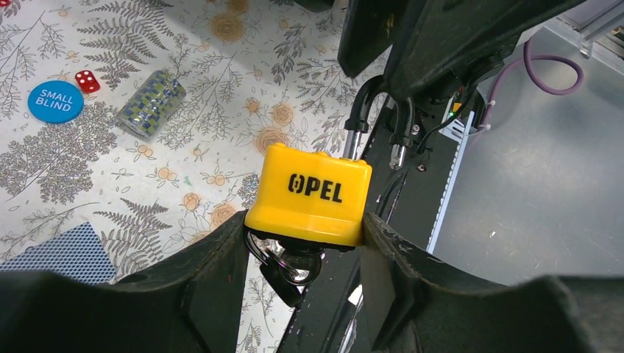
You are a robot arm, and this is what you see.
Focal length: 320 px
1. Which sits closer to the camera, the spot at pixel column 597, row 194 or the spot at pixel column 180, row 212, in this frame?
The spot at pixel column 180, row 212
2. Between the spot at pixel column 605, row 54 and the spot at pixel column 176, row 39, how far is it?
~0.749 meters
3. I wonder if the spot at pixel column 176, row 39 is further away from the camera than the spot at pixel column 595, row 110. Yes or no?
No
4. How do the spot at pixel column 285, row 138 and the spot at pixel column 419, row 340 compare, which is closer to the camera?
The spot at pixel column 419, row 340
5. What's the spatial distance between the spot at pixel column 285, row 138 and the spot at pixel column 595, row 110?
~0.549 meters
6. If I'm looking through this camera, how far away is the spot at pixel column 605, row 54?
~0.590 meters
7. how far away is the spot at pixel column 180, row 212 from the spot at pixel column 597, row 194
~0.608 meters
